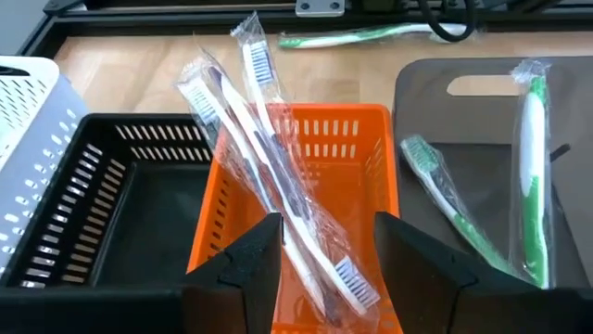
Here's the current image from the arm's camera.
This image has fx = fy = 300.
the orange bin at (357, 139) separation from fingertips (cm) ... 12.3
